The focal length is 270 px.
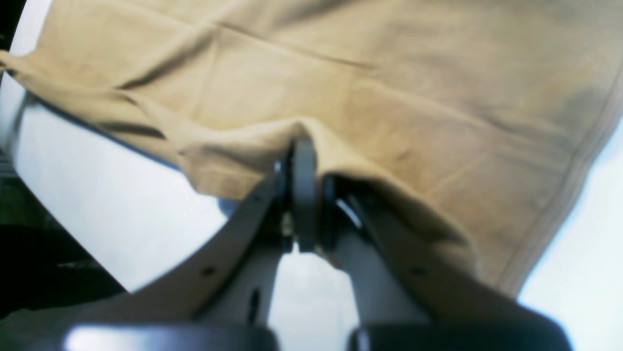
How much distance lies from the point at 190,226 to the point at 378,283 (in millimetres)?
194

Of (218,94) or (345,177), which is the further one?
(218,94)

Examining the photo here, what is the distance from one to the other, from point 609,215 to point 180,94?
0.281 meters

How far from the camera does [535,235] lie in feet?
0.434

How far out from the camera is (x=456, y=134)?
6.12 inches

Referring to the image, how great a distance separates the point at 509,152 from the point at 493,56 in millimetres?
56

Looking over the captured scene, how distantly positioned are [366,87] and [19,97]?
1.604 feet

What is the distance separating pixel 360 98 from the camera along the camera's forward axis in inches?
6.69

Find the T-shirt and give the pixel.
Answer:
(390, 73)

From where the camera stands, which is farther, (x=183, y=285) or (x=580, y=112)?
(x=580, y=112)

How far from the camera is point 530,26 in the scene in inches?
5.78

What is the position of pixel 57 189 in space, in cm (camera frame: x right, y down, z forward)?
(-29.3, 1.6, 30.7)

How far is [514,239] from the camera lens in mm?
137

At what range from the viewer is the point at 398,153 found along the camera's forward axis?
0.160m

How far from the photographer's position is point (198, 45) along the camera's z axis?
0.228m

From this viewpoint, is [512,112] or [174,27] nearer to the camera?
[512,112]

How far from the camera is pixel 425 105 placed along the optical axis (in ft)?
0.541

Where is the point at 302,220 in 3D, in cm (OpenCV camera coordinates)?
(-0.3, 1.5, 9.1)
